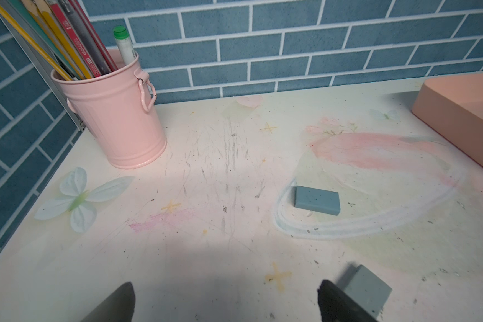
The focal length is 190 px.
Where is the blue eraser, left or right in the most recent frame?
right
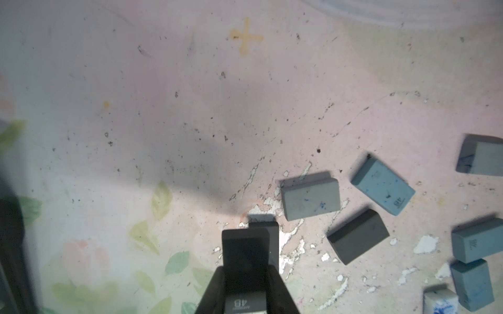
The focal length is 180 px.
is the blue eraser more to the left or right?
right
